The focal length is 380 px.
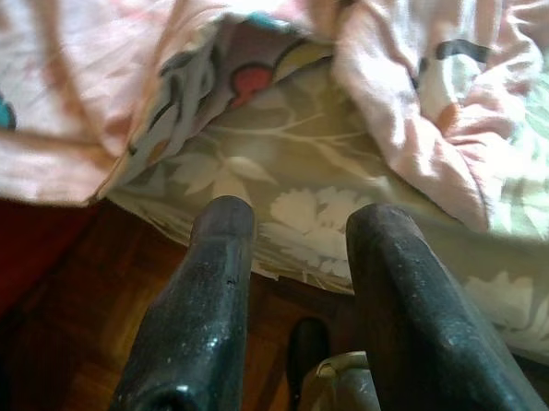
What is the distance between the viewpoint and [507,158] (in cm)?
25.0

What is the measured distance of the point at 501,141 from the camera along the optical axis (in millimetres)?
245

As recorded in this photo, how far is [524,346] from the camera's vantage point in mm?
304

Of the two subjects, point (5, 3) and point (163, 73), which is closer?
point (163, 73)

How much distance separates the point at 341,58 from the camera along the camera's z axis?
201 millimetres

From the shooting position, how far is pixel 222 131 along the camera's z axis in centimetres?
26.1

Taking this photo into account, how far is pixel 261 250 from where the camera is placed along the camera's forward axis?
0.327m

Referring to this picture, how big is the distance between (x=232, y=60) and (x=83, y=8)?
112mm

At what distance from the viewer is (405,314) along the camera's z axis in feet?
0.205

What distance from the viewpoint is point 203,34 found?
0.183m

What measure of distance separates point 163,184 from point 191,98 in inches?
3.19

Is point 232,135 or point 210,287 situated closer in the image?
point 210,287

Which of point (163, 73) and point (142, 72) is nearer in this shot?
point (163, 73)

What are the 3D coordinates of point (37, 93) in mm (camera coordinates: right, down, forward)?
(-159, -75, 246)

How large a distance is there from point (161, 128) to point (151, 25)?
0.087 meters

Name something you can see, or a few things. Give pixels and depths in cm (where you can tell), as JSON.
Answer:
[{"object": "crumpled blanket", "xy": [89, 82], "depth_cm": 24.6}, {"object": "wooden floor", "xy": [61, 330]}]

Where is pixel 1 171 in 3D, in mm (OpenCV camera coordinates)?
(-184, -23, 248)

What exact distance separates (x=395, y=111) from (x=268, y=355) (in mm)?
550
